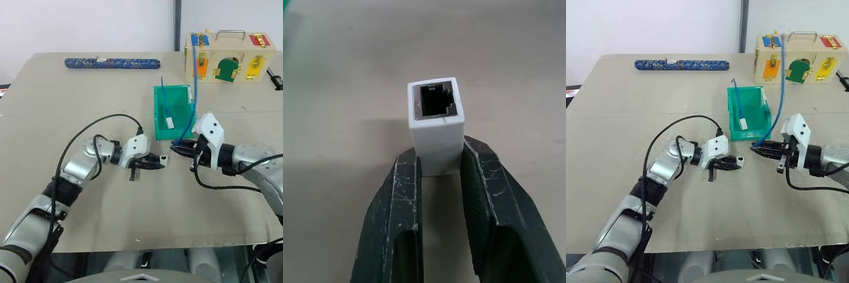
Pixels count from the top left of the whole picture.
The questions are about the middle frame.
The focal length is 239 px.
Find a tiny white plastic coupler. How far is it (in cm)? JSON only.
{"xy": [435, 121], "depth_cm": 7.7}
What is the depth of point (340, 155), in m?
0.10
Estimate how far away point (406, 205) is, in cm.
6.3
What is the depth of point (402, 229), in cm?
5.8
